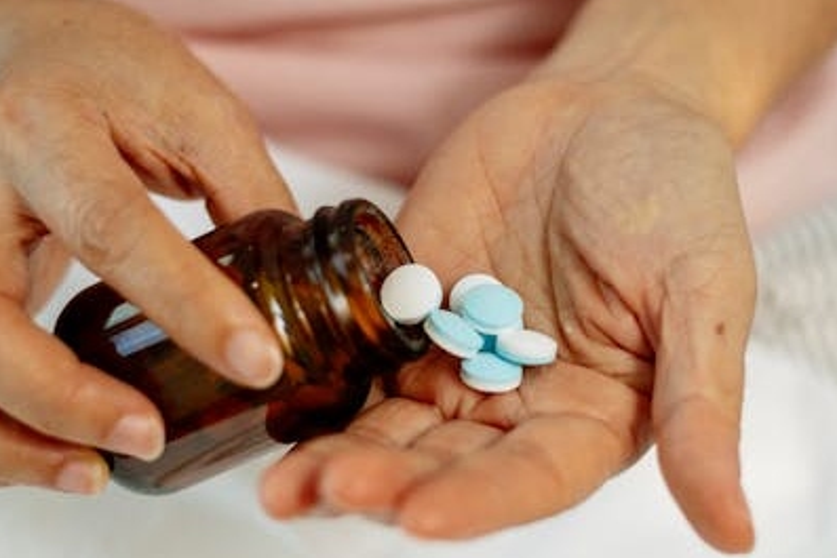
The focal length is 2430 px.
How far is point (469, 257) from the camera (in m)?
0.633
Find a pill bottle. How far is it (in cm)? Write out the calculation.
Location: (304, 319)
Edge pixels: (106, 453), (405, 255)
Apparent size = √((405 − 106)² + (453 − 255)²) = 359 px
Real size ≈ 8.2 cm
Distance from the camera = focal length × real size / apparent size = 2430 × 8.2 / 359 = 55.5 cm
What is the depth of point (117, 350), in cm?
56.1
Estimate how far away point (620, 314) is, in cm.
59.3
